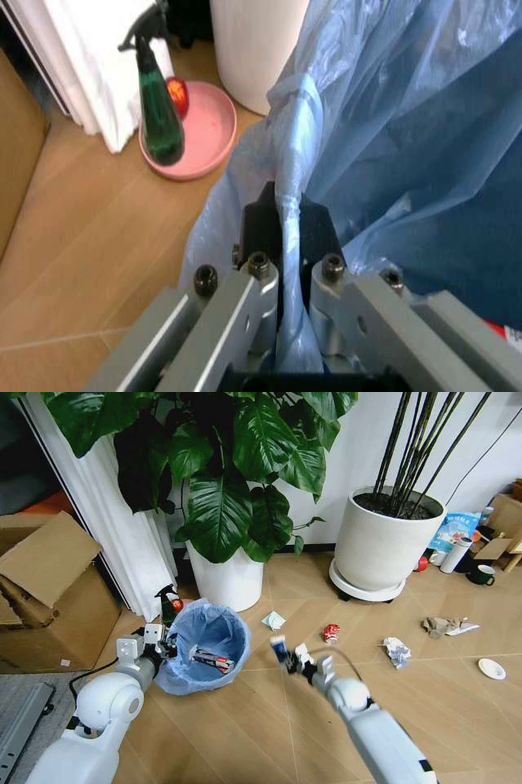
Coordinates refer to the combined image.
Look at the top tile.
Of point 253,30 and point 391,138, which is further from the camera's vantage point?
point 253,30

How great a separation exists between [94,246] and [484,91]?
556 mm

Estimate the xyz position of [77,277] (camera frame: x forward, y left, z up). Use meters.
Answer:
(0.451, 0.316, -0.105)

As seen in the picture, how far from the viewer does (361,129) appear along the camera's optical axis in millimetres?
198

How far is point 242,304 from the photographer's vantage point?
0.07m

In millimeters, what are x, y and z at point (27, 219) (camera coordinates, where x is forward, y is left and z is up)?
(494, 441, -32)

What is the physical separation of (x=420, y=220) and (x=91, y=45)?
0.52 metres

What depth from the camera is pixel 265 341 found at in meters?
0.10

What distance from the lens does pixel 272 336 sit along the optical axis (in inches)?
3.76

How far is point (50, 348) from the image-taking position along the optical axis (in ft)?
1.33

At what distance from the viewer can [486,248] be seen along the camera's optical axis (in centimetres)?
21.0

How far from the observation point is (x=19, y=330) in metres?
0.41

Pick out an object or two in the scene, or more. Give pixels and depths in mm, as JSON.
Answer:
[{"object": "light-blue bag", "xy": [392, 131], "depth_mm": 204}]

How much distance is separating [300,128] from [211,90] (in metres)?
0.56

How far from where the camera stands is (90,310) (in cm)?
43.0

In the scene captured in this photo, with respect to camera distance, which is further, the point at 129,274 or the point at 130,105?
the point at 130,105

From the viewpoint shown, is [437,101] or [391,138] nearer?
[437,101]

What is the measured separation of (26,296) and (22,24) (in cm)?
34.3
